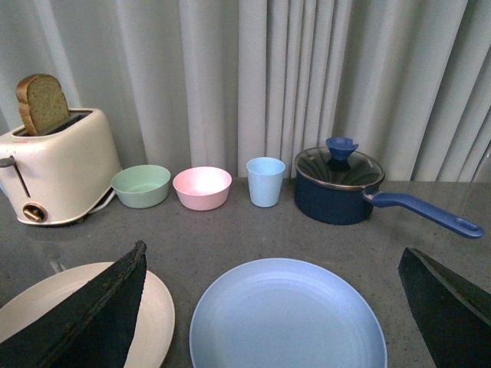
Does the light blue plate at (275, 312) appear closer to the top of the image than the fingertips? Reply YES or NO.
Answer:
NO.
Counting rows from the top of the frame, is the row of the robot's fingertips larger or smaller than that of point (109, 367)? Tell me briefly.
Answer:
The row number is smaller for the robot's fingertips.
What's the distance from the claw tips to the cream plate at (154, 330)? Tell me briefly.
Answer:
Estimated at 13 in.
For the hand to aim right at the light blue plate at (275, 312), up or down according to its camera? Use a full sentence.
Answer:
It has to go down to point at the light blue plate at (275, 312).
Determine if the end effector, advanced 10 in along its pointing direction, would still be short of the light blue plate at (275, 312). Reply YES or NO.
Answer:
NO
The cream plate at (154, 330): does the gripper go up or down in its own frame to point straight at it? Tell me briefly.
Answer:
Move down.
